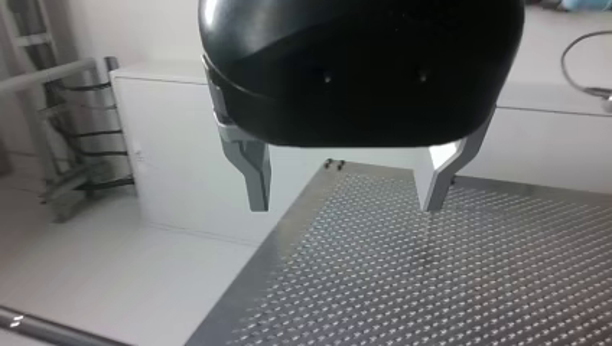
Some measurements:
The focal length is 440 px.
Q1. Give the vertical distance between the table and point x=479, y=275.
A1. 0.0 in

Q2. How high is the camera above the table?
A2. 16.7 in

